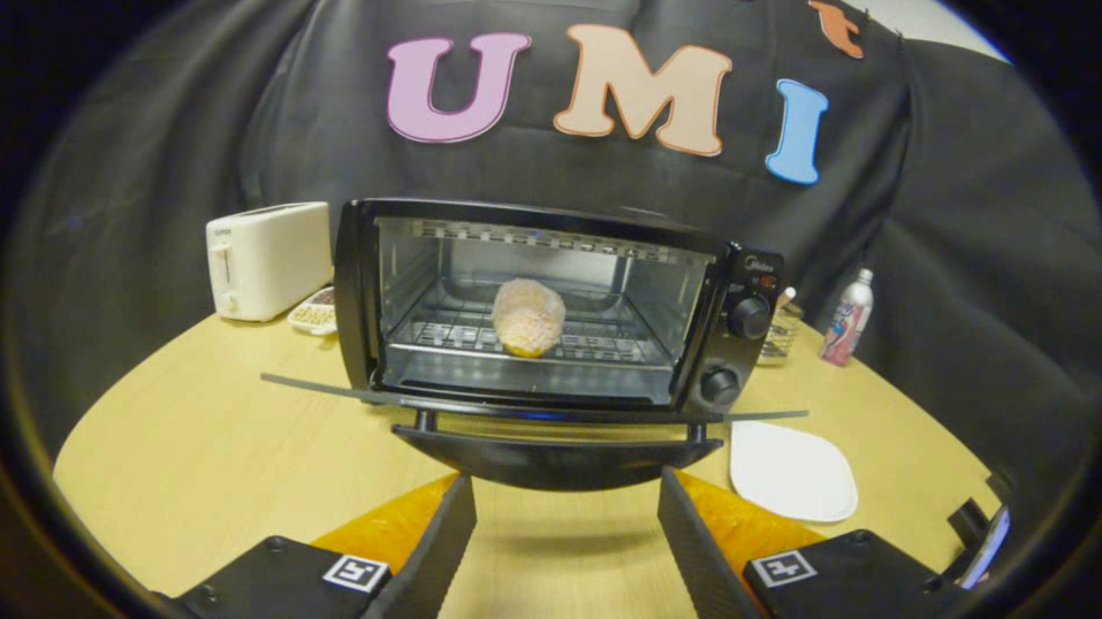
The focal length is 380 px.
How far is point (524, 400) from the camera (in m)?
0.30
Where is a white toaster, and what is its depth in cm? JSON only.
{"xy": [270, 258], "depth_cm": 37.1}
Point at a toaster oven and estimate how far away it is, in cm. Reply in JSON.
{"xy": [663, 290], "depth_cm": 35.8}
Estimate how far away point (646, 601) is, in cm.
15.9
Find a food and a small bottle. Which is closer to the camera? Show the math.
Food: pixel (525, 304), depth ≈ 28.2 cm
Small bottle: pixel (853, 310), depth ≈ 49.5 cm
Depths: 28.2 < 49.5
Closer to the camera: food
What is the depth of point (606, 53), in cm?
53.9
